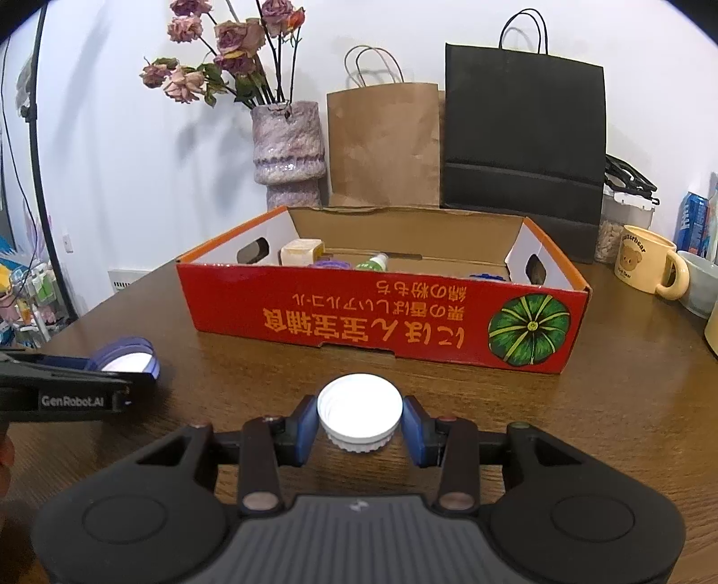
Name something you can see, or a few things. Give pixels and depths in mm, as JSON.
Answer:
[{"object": "vase", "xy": [289, 148], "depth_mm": 493}, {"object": "white ribbed cap", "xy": [359, 411], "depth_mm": 138}, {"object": "red cardboard box", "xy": [381, 314], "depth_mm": 230}]

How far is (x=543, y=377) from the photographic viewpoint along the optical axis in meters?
0.220

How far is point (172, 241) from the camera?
0.835m

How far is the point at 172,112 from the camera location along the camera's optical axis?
0.629m

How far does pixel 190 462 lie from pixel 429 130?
551 mm

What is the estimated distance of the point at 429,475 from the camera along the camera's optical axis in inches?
6.28

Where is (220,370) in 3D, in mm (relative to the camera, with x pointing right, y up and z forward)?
(-109, -35, 241)

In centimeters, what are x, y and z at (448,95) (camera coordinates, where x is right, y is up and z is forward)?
(12.9, 33.5, 39.1)

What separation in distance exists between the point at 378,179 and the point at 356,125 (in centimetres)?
11.0

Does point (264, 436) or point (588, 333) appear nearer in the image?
point (264, 436)

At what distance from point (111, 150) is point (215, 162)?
0.487 m

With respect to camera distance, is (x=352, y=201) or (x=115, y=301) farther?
(x=352, y=201)

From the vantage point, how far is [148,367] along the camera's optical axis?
200 millimetres

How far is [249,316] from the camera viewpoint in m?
0.263

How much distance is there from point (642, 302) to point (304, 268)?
0.418m

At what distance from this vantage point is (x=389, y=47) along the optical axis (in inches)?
17.73

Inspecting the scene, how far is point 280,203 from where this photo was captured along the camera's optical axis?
0.559m

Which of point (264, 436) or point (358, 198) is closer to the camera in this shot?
point (264, 436)
